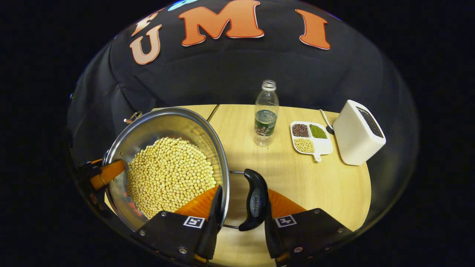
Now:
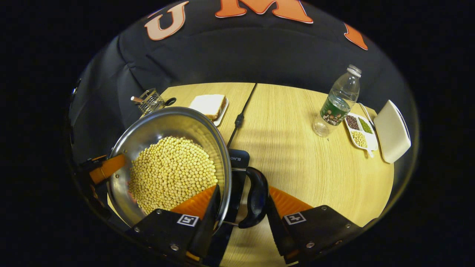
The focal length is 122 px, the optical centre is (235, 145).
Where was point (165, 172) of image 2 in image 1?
[162, 175]
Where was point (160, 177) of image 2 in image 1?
[158, 179]
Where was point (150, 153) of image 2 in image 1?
[146, 155]
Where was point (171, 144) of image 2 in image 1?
[167, 145]
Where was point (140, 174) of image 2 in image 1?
[138, 176]
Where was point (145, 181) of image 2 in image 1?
[143, 184]
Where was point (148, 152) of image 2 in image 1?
[145, 153]
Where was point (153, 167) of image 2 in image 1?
[150, 169]
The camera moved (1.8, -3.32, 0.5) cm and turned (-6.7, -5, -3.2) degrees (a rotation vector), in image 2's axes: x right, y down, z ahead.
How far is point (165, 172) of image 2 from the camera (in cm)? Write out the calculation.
Same point in image 1: (162, 175)
Lens distortion: too large to triangulate
Depth ≈ 20.3 cm
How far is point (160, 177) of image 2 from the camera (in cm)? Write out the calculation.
Same point in image 1: (158, 179)
Lens distortion: too large to triangulate
Depth ≈ 19.6 cm
